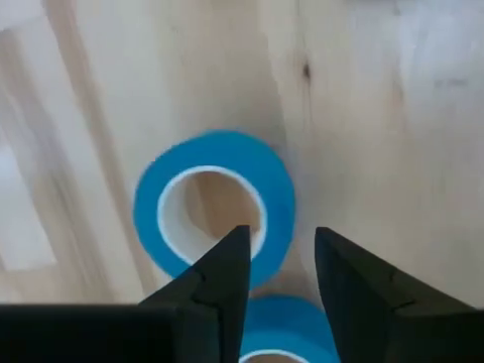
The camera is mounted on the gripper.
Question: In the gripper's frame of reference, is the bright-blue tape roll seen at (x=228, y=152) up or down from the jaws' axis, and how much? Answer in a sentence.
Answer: The gripper's vertical error to the bright-blue tape roll seen at (x=228, y=152), expressed in its own frame, is 25 millimetres up.

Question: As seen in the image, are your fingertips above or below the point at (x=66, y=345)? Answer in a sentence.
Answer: In the image, the fingertips are above the point at (x=66, y=345).

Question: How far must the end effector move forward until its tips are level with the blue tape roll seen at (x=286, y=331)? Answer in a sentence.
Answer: For the fingertips to be even with the blue tape roll seen at (x=286, y=331), the arm must advance 6 millimetres.

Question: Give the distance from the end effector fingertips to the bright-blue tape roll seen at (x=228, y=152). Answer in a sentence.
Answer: From the fingertips, the distance to the bright-blue tape roll seen at (x=228, y=152) comes to 37 millimetres.

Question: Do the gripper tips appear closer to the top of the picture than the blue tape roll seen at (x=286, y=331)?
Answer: Yes.

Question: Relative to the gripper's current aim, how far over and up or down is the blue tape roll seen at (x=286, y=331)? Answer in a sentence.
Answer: Pointing the fingers straight at the blue tape roll seen at (x=286, y=331) calls for a shift of 3 millimetres to the right and 44 millimetres down.

